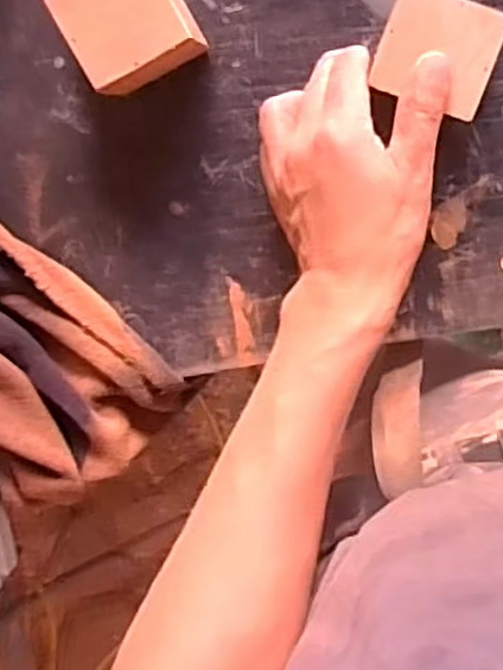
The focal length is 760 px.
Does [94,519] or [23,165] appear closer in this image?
[23,165]

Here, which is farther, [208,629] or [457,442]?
[457,442]

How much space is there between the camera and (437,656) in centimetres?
27.6

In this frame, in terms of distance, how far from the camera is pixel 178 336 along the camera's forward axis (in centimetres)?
50.2

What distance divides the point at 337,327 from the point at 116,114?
200 millimetres

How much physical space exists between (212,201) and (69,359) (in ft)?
0.442

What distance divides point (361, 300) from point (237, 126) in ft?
0.504

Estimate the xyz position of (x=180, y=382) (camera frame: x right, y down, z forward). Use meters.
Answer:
(-0.044, 0.028, 0.511)

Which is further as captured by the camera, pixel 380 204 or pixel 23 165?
pixel 23 165

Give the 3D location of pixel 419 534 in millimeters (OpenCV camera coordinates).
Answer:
(72, 83, 334)

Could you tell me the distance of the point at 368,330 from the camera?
1.257ft

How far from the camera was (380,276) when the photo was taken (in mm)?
380

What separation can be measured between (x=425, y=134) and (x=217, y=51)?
0.150 metres

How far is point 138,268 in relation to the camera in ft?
1.617

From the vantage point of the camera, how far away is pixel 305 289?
0.405m

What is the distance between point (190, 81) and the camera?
455 mm

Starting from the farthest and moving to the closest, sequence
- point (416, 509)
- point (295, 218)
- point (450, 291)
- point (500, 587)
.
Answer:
1. point (450, 291)
2. point (295, 218)
3. point (416, 509)
4. point (500, 587)

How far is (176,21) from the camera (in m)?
0.393

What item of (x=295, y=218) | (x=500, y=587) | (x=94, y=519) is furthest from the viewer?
(x=94, y=519)

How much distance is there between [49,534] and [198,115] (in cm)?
115.4

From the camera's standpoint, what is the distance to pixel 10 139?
47.9 centimetres

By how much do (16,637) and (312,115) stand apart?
129.8 centimetres

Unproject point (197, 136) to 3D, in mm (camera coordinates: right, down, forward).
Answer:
(-34, -123, 464)
